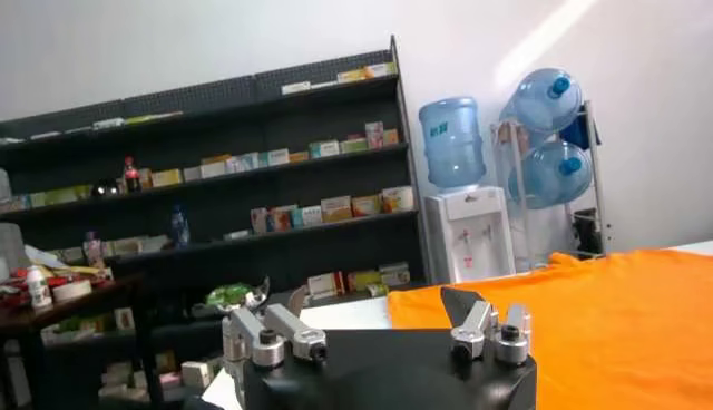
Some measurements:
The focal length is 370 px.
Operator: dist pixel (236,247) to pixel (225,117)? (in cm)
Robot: The distance is about 67.7 cm.
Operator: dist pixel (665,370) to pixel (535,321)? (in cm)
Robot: The distance is about 15.4 cm.
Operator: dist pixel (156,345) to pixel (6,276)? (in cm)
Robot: The distance is about 73.9 cm.
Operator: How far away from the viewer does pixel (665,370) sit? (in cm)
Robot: The camera is 34.7 cm from pixel (665,370).
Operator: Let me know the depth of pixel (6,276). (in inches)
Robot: Approximately 63.9 in.
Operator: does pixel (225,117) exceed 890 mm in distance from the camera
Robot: Yes
